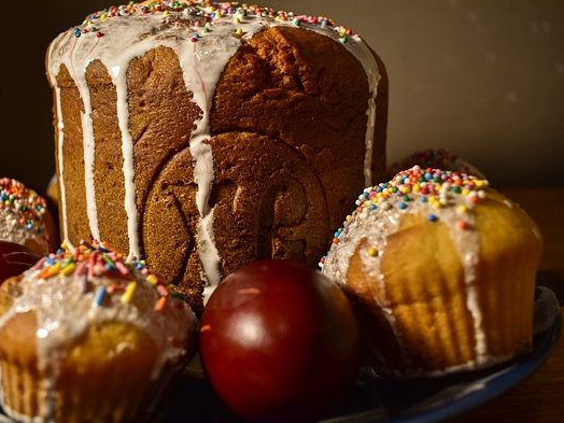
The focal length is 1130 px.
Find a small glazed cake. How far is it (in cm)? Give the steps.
Location: (437, 273)
Edges: (366, 189), (510, 357)
Span in pixels = sqrt((510 - 366)^2 + (357 - 189)^2) = 221 px
Real span: about 7.2 cm
Distance = focal length * real span / span in pixels = 1130 * 7.2 / 221 = 36.8 cm
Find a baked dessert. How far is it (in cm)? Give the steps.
Location: (214, 134)
Edges: (56, 137), (382, 130)
Span in pixels = sqrt((382 - 56)^2 + (137 - 130)^2) = 326 px
Real span: about 12.1 cm
Distance = focal length * real span / span in pixels = 1130 * 12.1 / 326 = 41.9 cm
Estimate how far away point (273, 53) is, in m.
0.409
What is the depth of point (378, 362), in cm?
37.9
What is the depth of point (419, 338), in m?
0.368
